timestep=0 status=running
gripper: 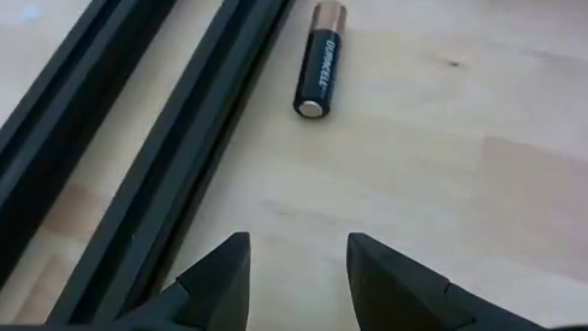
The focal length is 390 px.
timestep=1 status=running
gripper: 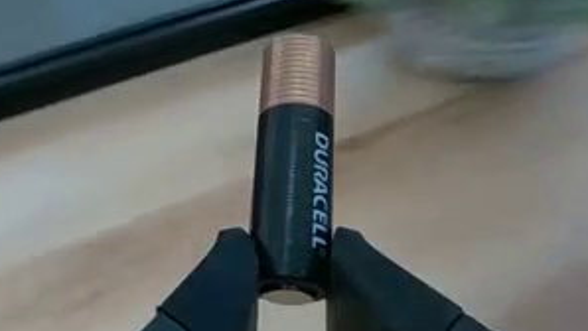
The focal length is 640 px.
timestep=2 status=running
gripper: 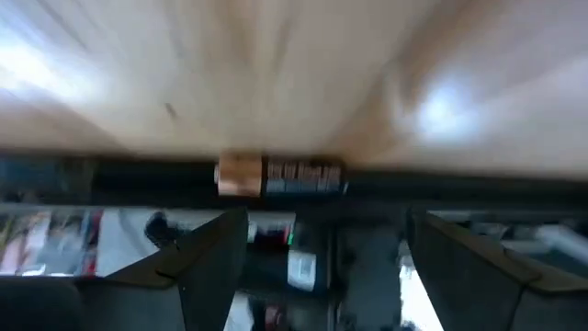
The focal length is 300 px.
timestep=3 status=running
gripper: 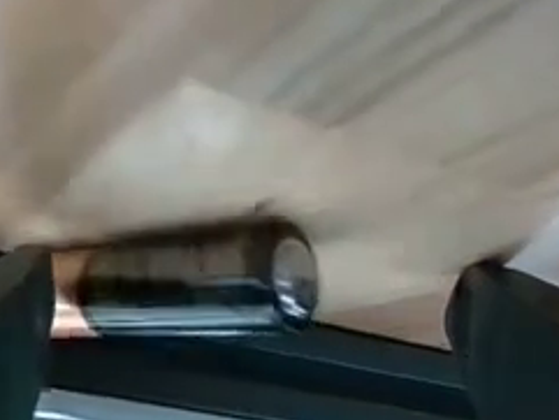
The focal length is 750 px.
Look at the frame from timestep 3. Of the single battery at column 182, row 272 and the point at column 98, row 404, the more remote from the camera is the point at column 98, row 404.
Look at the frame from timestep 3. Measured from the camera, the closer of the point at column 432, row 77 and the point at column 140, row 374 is the point at column 432, row 77.
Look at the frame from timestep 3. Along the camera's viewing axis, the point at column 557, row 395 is 8.6 cm out.
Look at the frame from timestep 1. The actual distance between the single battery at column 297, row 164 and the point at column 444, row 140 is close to 20.3 cm.
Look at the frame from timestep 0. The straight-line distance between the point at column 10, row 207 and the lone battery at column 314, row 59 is 12.1 cm.
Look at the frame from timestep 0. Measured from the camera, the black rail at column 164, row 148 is 13.3 cm away.
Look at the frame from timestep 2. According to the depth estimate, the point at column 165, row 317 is 5.1 cm from the camera.
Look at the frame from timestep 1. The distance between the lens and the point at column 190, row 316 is 7.3 cm.
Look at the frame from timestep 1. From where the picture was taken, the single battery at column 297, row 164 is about 10.9 cm away.
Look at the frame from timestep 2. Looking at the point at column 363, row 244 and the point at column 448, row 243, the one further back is the point at column 363, row 244.
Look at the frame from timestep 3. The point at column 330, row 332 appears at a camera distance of 15.3 cm.
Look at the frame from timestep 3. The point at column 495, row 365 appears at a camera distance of 9.8 cm.
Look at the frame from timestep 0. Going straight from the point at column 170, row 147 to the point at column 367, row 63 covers 8.5 cm.
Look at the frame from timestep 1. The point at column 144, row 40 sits 33.3 cm from the camera.
